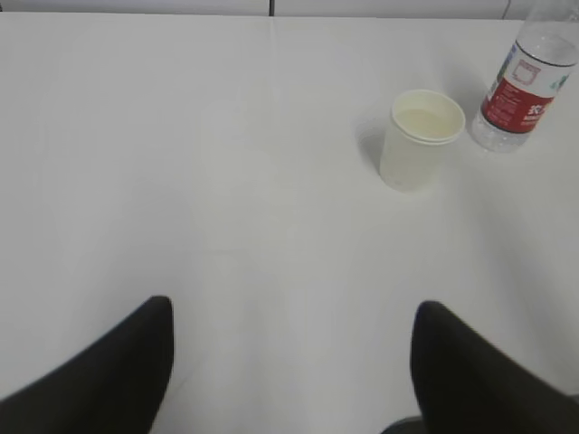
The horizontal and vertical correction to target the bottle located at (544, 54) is 23cm to the right and 5cm up.
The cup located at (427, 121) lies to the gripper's right.
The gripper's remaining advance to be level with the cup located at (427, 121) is 31cm.
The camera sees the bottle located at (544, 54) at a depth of 41cm.
